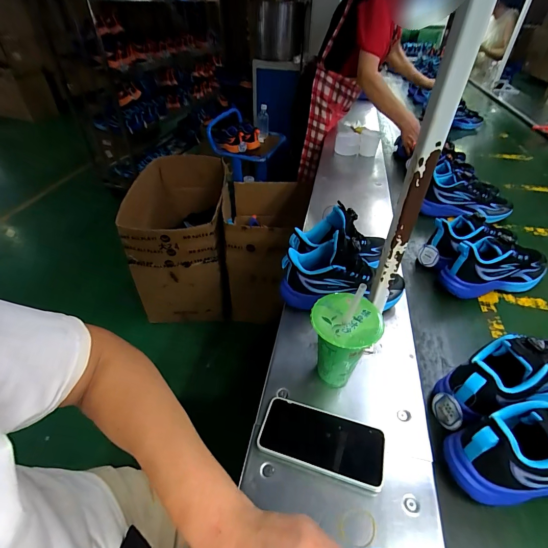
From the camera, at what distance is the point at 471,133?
5.117 ft

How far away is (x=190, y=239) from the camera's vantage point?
1.153 metres

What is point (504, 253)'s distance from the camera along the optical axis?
0.613 m

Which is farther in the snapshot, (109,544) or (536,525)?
(536,525)

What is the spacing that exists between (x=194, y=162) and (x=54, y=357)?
4.874ft

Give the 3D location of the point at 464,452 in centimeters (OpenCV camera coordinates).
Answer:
(23.6, 22.1, 38.9)

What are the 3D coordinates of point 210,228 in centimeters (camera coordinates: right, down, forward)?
(-23.3, -16.7, 116.1)

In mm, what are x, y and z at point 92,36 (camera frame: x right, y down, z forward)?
(-955, -1250, 1652)

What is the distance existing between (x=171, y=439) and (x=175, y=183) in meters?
1.612

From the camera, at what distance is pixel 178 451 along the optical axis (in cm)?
26.5

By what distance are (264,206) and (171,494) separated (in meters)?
1.364

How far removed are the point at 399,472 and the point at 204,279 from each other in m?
1.022

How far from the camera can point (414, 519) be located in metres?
0.362

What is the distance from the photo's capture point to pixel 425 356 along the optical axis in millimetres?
550

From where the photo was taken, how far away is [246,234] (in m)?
1.150

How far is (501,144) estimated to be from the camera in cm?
154.8

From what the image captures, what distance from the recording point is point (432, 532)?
0.353 metres

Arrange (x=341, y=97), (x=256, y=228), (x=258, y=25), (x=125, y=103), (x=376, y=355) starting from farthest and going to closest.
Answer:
(x=125, y=103) > (x=258, y=25) > (x=341, y=97) > (x=256, y=228) > (x=376, y=355)

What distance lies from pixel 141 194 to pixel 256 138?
2.370ft

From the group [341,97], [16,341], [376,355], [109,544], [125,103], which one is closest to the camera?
[16,341]

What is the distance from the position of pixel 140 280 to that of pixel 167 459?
45.12 inches

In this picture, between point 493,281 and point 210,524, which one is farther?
point 493,281

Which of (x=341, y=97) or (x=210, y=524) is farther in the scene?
(x=341, y=97)
